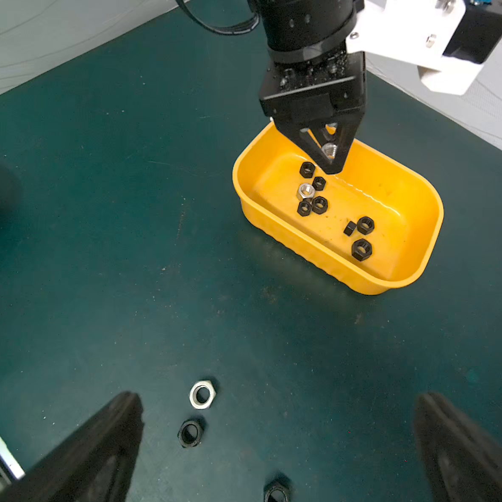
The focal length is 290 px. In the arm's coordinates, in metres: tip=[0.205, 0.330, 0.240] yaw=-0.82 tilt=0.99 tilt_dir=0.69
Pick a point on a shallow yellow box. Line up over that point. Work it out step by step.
Shallow yellow box: at (379, 189)
Spot straight below the gripper: (254, 421)
Gap right in the image ≈ 0.167 m
Gap up in the image ≈ 0.273 m
Image right, in the arm's axes = (cos(yaw), sin(yaw)) = (cos(-0.82), sin(-0.82)) = (0.682, -0.731)
Image up, in the arm's axes = (-sin(yaw), cos(yaw)) = (0.731, 0.682)
Move = gap right × image right + gap up × image up = 0.167 × (0.682, -0.731) + 0.273 × (0.731, 0.682) = (0.313, 0.064) m
Target = tip + move = (0.205, 0.330) + (0.313, 0.064) = (0.518, 0.394) m
Length of the move = √(0.313² + 0.064²) = 0.319 m
Lined up to begin with (within 0.02 m)? 0.319 ≥ 0.02, so no
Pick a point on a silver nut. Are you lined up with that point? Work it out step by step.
Silver nut: at (203, 384)
Spot straight below the gripper: (254, 421)
Gap right in the image ≈ -0.053 m
Gap up in the image ≈ 0.031 m
Image right, in the arm's axes = (cos(yaw), sin(yaw)) = (cos(-0.82), sin(-0.82)) = (0.682, -0.731)
Image up, in the arm's axes = (-sin(yaw), cos(yaw)) = (0.731, 0.682)
Move = gap right × image right + gap up × image up = -0.053 × (0.682, -0.731) + 0.031 × (0.731, 0.682) = (-0.013, 0.060) m
Target = tip + move = (0.205, 0.330) + (-0.013, 0.060) = (0.192, 0.390) m
Length of the move = √((-0.013)² + 0.060²) = 0.061 m
Lined up (within 0.02 m)? 0.061 ≥ 0.02, so no
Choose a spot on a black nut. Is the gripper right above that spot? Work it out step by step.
Black nut: at (362, 248)
Spot straight below the gripper: (254, 421)
Gap right in the image ≈ 0.140 m
Gap up in the image ≈ 0.194 m
Image right, in the arm's axes = (cos(yaw), sin(yaw)) = (cos(-0.82), sin(-0.82)) = (0.682, -0.731)
Image up, in the arm's axes = (-sin(yaw), cos(yaw)) = (0.731, 0.682)
Move = gap right × image right + gap up × image up = 0.140 × (0.682, -0.731) + 0.194 × (0.731, 0.682) = (0.237, 0.030) m
Target = tip + move = (0.205, 0.330) + (0.237, 0.030) = (0.442, 0.360) m
Length of the move = √(0.237² + 0.030²) = 0.239 m
Lined up (within 0.02 m)? 0.239 ≥ 0.02, so no
